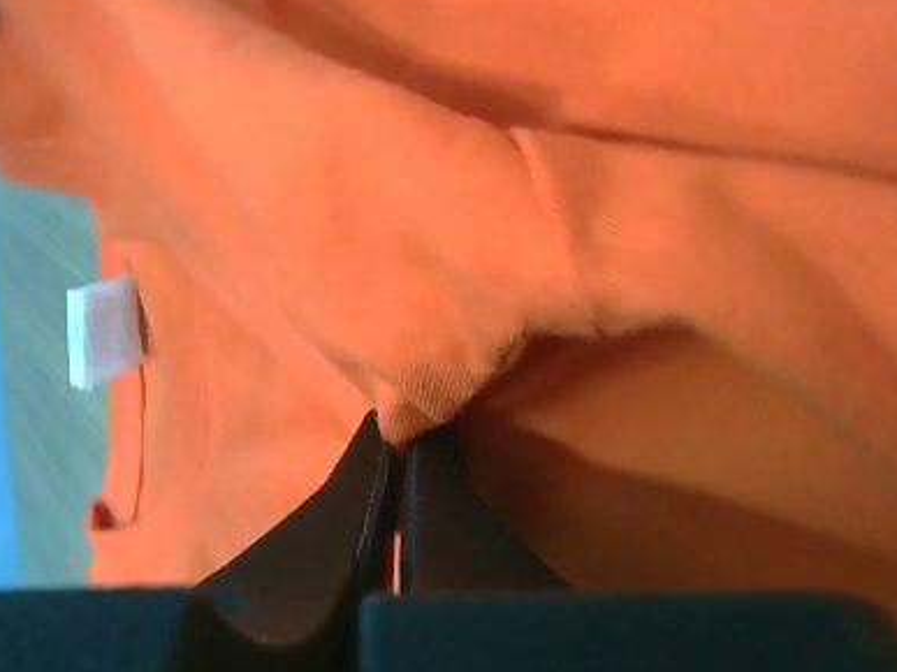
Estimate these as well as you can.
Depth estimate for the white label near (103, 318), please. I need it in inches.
9.7 in
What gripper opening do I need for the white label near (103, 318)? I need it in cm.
1.9 cm
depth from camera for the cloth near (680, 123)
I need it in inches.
4.0 in
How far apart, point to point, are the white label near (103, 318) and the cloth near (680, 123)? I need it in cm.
18.9 cm
